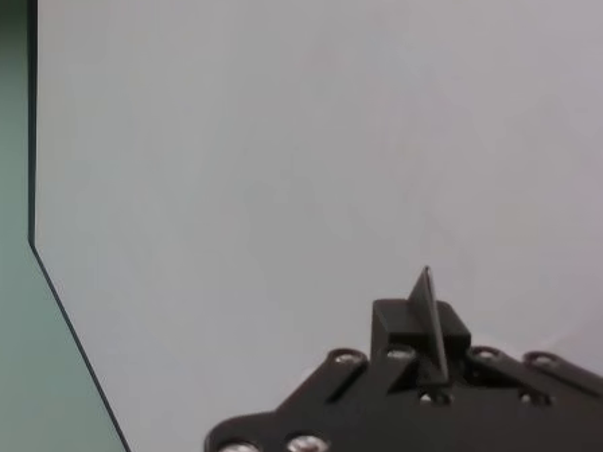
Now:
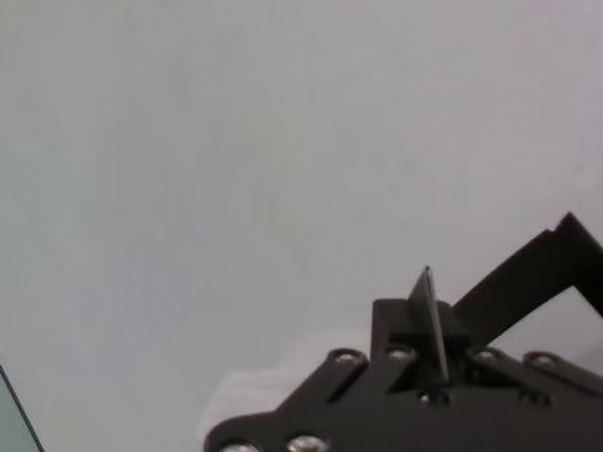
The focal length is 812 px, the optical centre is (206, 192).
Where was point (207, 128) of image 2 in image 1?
[328, 114]
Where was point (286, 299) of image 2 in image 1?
hidden
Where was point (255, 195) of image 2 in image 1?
[386, 196]
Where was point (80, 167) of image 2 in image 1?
[172, 155]
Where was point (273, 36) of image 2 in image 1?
[424, 2]
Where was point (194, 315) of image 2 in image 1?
[301, 326]
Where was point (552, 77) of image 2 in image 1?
out of view
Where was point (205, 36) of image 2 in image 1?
[330, 5]
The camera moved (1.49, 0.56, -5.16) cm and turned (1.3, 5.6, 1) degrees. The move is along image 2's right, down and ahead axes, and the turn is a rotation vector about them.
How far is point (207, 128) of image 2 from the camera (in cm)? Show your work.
Match in image 1: (328, 114)
Lens distortion: small
Without the rotation = (328, 114) rotated by (-1.3, -5.6, -1) degrees = (246, 132)
Shift in x = 246 - 207 = 39 px
Pixels from centre = 246 - 206 = 40 px
Depth = (focal length * move right - pixels from centre * move ahead) / shift = (812 * 1.49 - 40 * (-5.16)) / 39 = (1209.88 - (-206.4)) / 39 = 1416.28 / 39 = 36.3 cm
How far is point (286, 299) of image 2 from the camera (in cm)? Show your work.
Match in image 1: hidden, so can't triangulate
Depth by eye ≈ 35.7 cm
